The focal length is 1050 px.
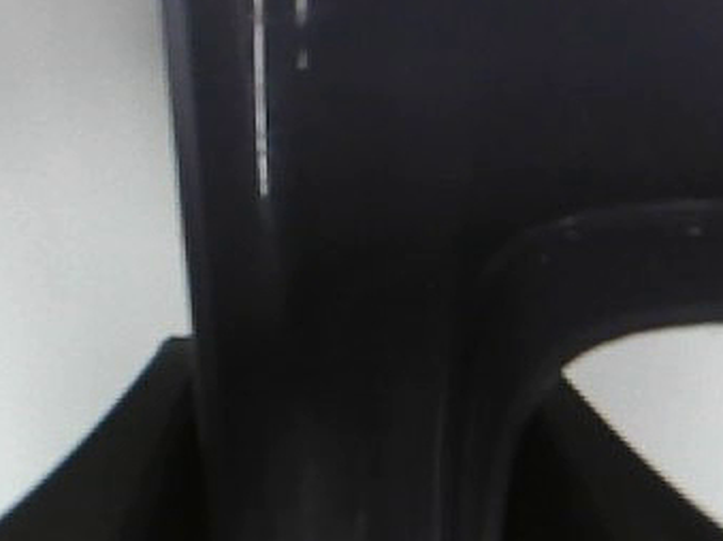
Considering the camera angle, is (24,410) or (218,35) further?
(24,410)

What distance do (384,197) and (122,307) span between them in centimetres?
5.5

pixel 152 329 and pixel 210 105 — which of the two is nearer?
pixel 210 105

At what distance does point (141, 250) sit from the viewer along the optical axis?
182mm

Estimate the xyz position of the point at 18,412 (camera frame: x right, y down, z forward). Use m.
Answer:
(-0.064, 0.026, 0.200)

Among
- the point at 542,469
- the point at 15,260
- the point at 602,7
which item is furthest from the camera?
the point at 15,260

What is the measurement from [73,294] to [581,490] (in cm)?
12.0

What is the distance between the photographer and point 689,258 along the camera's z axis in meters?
0.171

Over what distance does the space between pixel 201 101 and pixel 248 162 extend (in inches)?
0.47

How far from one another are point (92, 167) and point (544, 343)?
0.079 m

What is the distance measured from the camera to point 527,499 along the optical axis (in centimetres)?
9.9

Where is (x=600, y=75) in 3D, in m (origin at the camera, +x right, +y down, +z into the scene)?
(0.036, -0.029, 0.156)

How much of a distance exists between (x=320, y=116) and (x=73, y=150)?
43mm

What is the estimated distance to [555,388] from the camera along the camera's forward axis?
0.107 metres

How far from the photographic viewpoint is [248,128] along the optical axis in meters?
0.160

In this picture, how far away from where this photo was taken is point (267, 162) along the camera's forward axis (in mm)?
161

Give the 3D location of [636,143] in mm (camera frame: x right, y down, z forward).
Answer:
(42, -20, 161)

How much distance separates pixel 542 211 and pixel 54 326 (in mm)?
89

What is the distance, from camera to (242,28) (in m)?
0.153

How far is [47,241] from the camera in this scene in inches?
7.11

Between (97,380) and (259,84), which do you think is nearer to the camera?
(259,84)

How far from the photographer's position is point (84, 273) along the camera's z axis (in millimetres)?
184

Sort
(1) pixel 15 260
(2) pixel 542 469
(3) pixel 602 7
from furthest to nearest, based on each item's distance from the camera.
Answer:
1. (1) pixel 15 260
2. (3) pixel 602 7
3. (2) pixel 542 469
